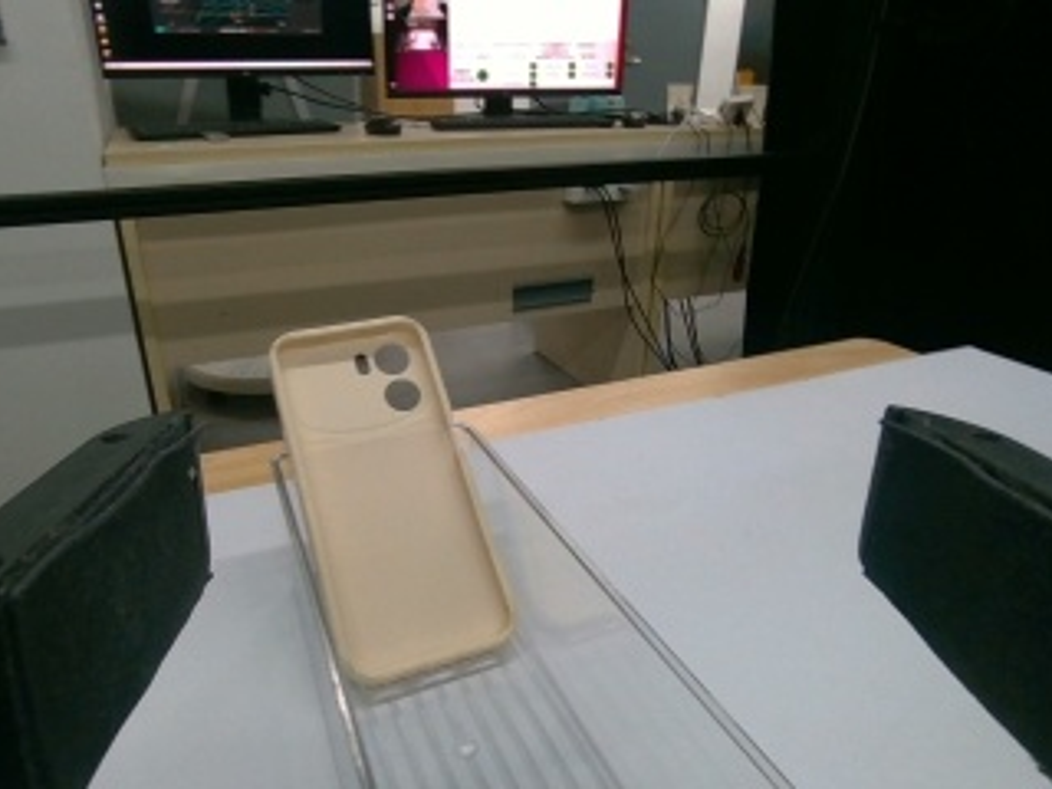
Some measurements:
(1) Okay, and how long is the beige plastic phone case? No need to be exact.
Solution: 17 cm
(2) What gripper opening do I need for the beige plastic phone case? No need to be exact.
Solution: 8 cm
